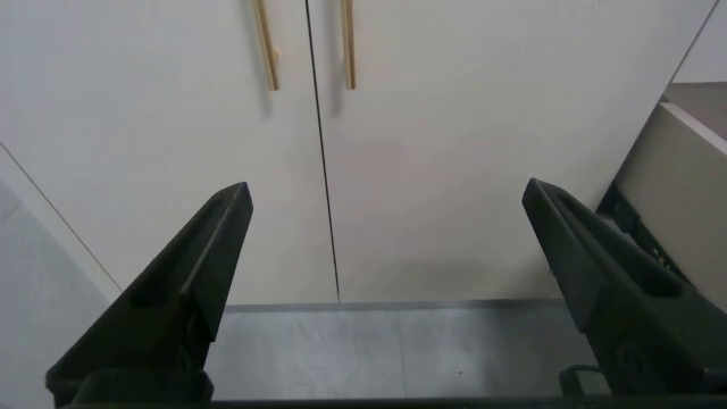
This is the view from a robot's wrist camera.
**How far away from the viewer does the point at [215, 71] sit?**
15.2 inches.

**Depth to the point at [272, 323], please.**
31.3 inches.

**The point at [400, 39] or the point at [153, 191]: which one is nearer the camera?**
The point at [400, 39].

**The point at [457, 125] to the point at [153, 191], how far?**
15.8 inches.

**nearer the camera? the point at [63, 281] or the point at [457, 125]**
The point at [457, 125].

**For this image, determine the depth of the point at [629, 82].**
16.1 inches.

